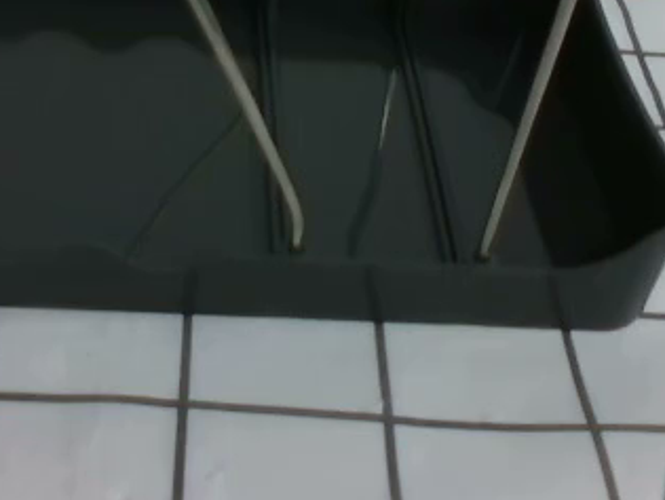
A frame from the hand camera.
The actual distance between the point at (39, 62) and the point at (235, 39) is close to 65 mm.
The actual distance between the point at (370, 264) and the point at (526, 231) is close to 69 mm.
The actual distance between the point at (127, 290) and the point at (657, 330) is close to 141 mm.
Judging by eye, the point at (241, 313) is 329 mm from the camera.
